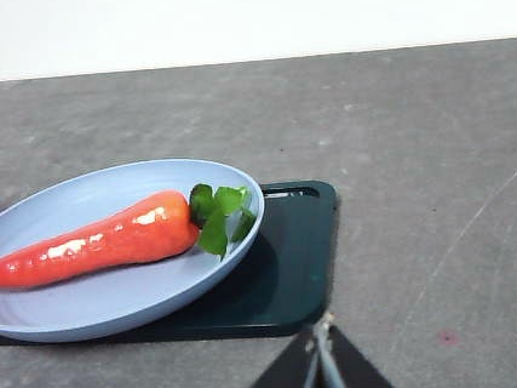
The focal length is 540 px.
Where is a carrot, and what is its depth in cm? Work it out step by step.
Pixel: (86, 244)
Endpoints: (9, 288), (189, 214)
Apparent size = √((189 − 9)² + (288 − 214)²) = 195 px
Actual size ≈ 11.6 cm
Depth = focal length × actual size / apparent size = 540 × 11.6 / 195 = 32.1 cm
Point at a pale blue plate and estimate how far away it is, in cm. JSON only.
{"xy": [81, 309], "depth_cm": 32.5}
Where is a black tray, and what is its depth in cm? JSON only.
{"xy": [287, 273], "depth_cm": 33.5}
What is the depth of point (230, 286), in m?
0.331
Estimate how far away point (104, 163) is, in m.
0.516
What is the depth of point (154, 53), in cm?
74.7
